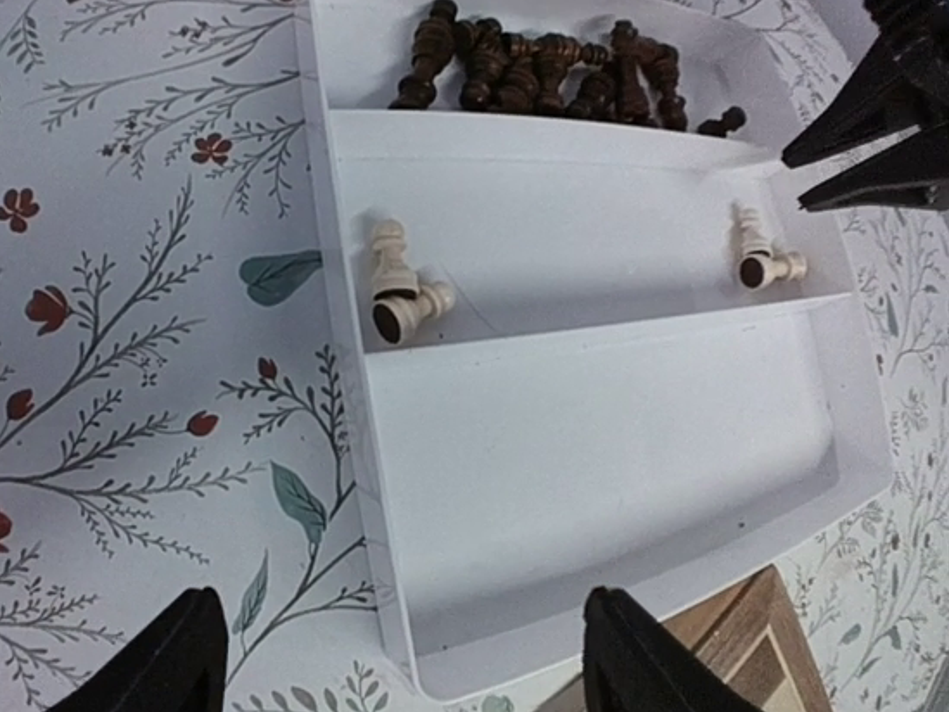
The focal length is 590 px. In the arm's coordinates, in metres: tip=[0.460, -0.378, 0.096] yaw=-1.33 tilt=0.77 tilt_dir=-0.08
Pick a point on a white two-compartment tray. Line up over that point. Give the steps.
White two-compartment tray: at (624, 419)
Spot straight below the gripper: (322, 559)
Gap right in the image ≈ 0.118 m
Gap up in the image ≈ 0.048 m
Image right, in the arm's axes = (cos(yaw), sin(yaw)) = (cos(-1.33), sin(-1.33)) = (0.238, -0.971)
Image up, in the arm's axes = (-sin(yaw), cos(yaw)) = (0.971, 0.238)
Move = gap right × image right + gap up × image up = 0.118 × (0.238, -0.971) + 0.048 × (0.971, 0.238) = (0.075, -0.103) m
New position = tip + move = (0.460, -0.378) + (0.075, -0.103) = (0.535, -0.481) m
Distance to move = √(0.075² + (-0.103)²) = 0.127 m
Lined up to begin with (within 0.02 m)? 0.127 ≥ 0.02, so no
